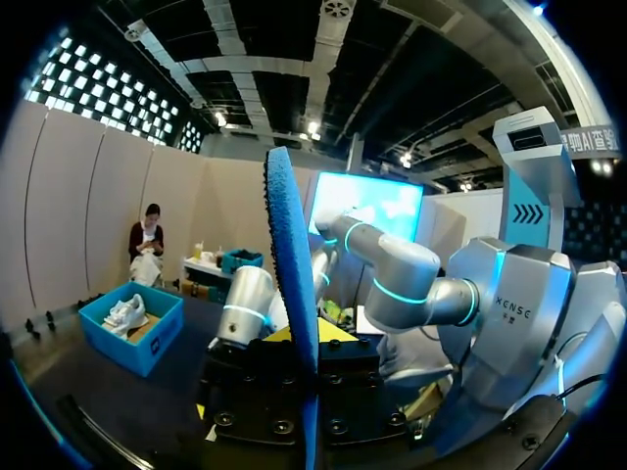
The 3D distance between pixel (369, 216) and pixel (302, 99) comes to 15 feet.
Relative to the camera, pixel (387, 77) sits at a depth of 10 feet.
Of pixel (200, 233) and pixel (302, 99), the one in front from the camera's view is pixel (200, 233).
